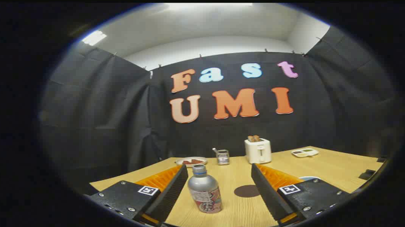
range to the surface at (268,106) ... 0.762 m
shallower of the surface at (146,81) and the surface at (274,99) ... The surface at (274,99)
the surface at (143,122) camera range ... 0.928 m
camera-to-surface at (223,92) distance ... 0.853 m
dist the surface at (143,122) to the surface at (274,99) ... 1.010 m
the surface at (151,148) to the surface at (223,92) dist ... 0.735 m
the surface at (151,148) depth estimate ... 0.876 m
